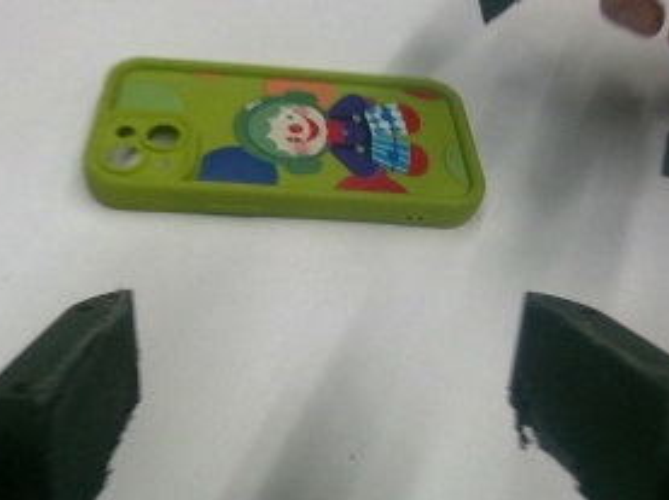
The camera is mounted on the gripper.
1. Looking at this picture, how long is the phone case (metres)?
Looks like 0.151 m.
